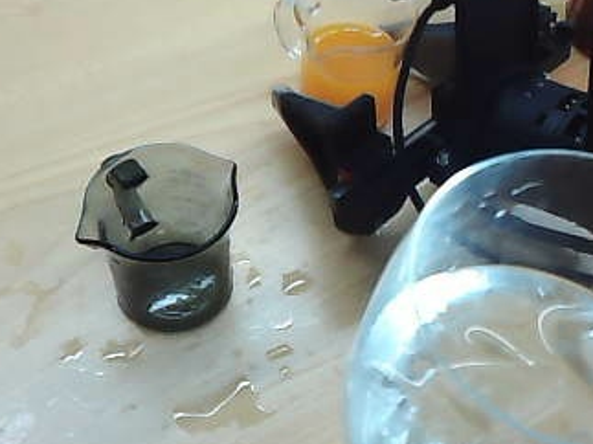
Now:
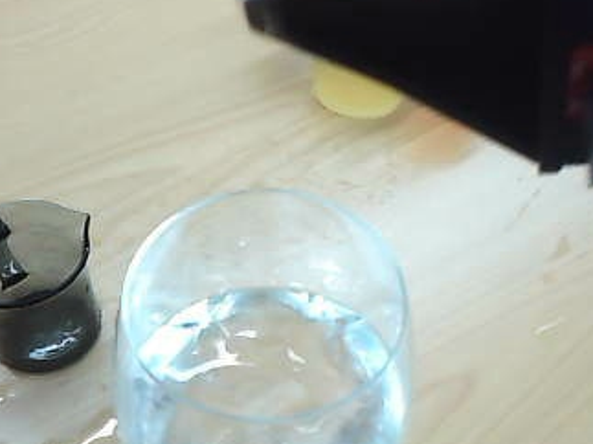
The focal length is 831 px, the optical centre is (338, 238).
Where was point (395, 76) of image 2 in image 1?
moved
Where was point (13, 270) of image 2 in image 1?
[144, 219]
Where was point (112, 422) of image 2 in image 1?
[245, 393]
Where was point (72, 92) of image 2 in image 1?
[196, 28]
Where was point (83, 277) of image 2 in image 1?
[228, 233]
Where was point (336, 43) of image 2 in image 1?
moved
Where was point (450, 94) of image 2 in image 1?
moved
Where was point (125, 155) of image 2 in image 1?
[254, 100]
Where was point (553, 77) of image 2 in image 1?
moved
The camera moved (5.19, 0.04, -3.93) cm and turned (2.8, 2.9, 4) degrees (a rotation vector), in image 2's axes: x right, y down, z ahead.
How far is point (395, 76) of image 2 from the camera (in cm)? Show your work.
Match in image 1: it moved, so can't triangulate
Estimated depth ≈ 20.2 cm
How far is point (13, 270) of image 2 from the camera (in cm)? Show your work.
Match in image 1: (144, 219)
Lens distortion: small
Without the rotation = (144, 219) rotated by (-2.8, -2.9, -4) degrees = (100, 275)
Shift in x = 100 - 13 = 87 px
Pixels from centre = 100 - 338 = -238 px
Depth = (focal length · move right - pixels from centre · move ahead) / shift = (831 · 5.19 - (-238) · (-3.93)) / 87 = (4312.89 - 935.34) / 87 = 3377.55 / 87 = 38.8 cm
